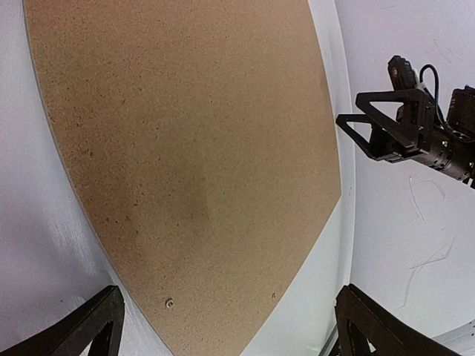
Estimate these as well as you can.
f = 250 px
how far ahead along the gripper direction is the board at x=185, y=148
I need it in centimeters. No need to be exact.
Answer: 5 cm.
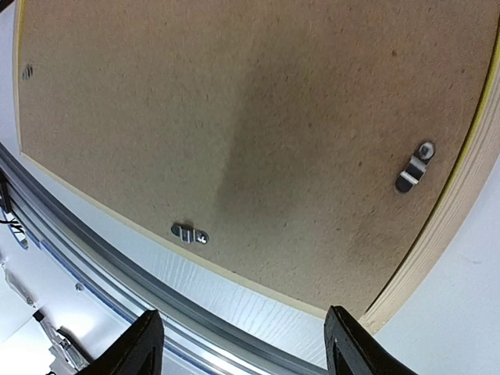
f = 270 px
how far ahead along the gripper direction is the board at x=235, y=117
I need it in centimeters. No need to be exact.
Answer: 5 cm.
